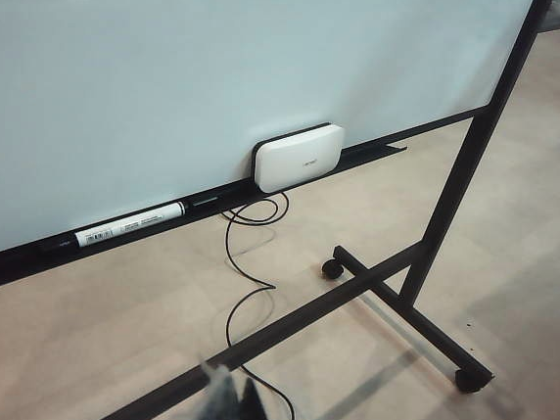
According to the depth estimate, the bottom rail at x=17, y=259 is 15.1 inches from the camera.
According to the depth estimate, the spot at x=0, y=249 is 15.0 inches from the camera.
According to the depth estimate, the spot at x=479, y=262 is 58.8 inches from the camera.
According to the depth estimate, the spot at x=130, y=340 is 43.6 inches from the camera.
